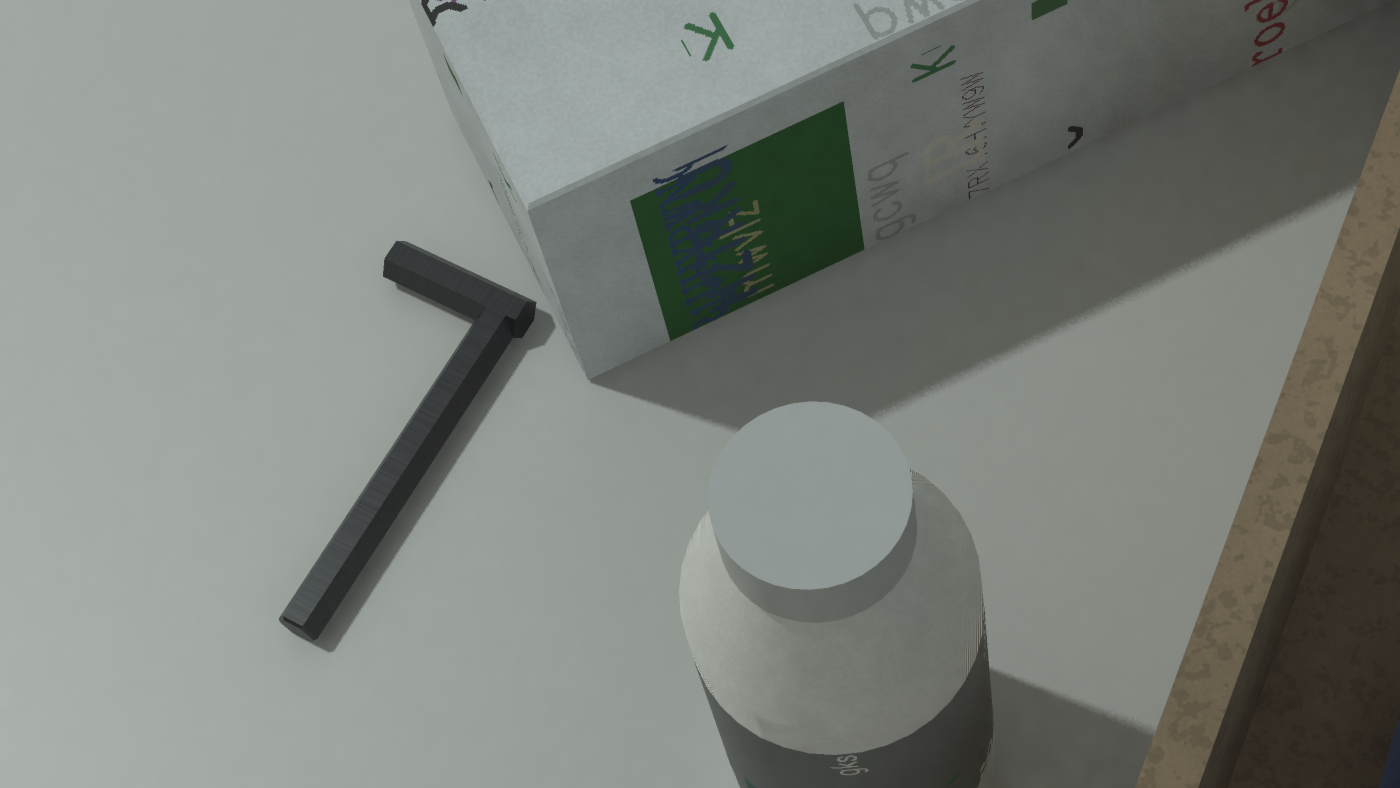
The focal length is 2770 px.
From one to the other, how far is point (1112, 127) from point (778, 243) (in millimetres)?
75

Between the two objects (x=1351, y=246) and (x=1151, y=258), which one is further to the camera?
(x=1151, y=258)

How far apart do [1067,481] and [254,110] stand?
19.1 centimetres

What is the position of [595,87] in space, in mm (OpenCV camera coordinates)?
(-19, -55, 496)

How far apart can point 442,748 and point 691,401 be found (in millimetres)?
84

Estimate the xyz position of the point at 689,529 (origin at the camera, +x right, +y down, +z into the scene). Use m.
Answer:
(-0.002, 0.026, 0.531)

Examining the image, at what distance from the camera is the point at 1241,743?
49.0cm

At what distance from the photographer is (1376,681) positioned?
1.634ft

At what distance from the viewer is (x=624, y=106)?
0.49 m

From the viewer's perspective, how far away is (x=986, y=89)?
20.53 inches

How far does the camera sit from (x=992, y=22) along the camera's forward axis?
1.649ft

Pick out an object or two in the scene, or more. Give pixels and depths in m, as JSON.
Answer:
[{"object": "hex key", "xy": [422, 429], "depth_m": 0.539}]

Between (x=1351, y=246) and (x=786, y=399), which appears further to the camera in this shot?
(x=786, y=399)

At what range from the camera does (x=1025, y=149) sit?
1.795ft

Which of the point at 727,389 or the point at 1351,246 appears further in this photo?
the point at 727,389

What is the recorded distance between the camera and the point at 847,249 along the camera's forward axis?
549 mm

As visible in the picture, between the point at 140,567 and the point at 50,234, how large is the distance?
81mm

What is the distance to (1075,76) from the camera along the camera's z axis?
0.53m
